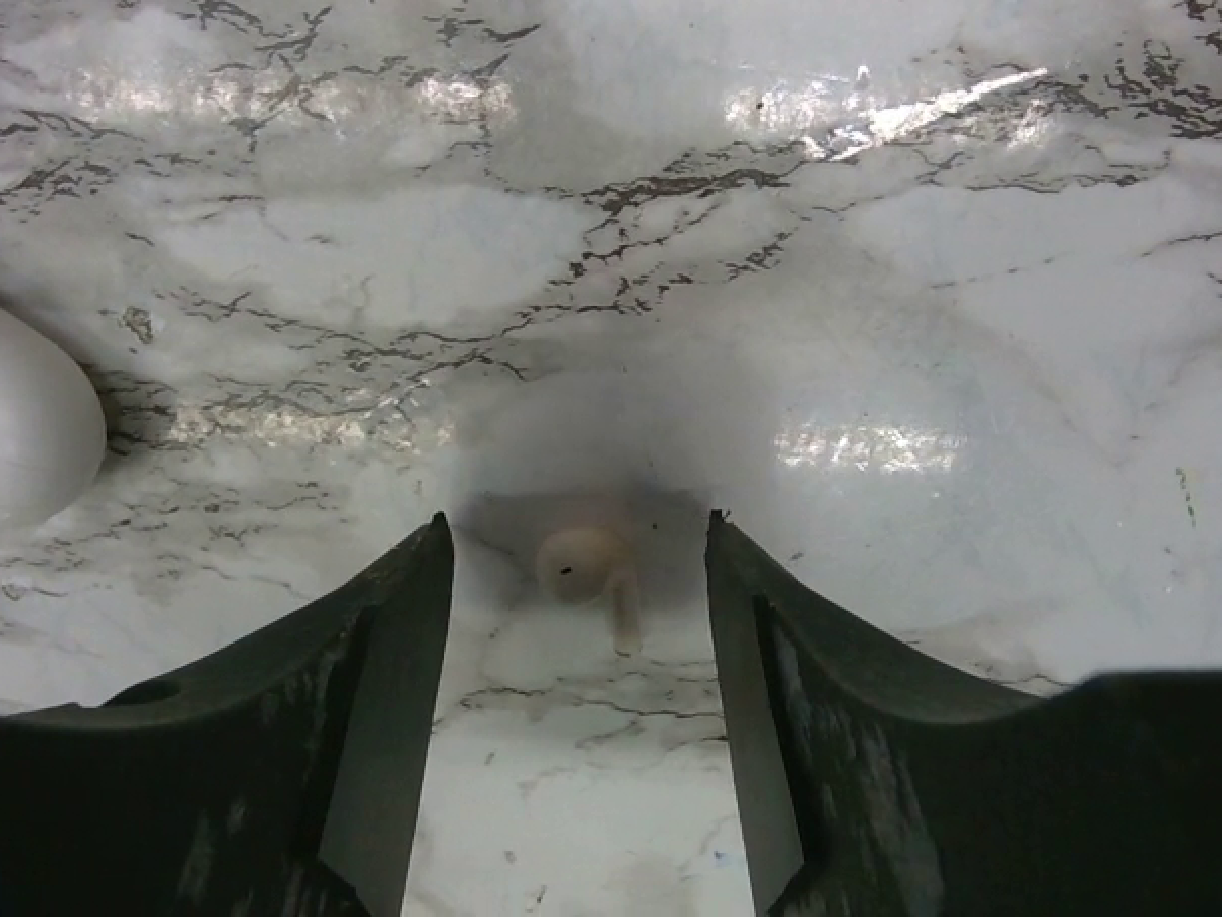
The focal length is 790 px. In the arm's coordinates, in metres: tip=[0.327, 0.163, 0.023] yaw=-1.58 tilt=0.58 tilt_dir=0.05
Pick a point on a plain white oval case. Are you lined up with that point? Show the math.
Plain white oval case: pixel (31, 405)
Spot straight below the gripper: (581, 524)
Gap right in the image ≈ -0.090 m
Gap up in the image ≈ 0.030 m
Image right, in the arm's axes = (cos(yaw), sin(yaw)) = (cos(-1.58), sin(-1.58)) = (-0.009, -1.000)
Image up, in the arm's axes = (-sin(yaw), cos(yaw)) = (1.000, -0.009)
Move = gap right × image right + gap up × image up = -0.090 × (-0.009, -1.000) + 0.030 × (1.000, -0.009) = (0.031, 0.090) m
New position = tip + move = (0.327, 0.163) + (0.031, 0.090) = (0.358, 0.253) m
Length of the move = √(0.031² + 0.090²) = 0.095 m
Lined up (within 0.02 m)? 0.095 ≥ 0.02, so no
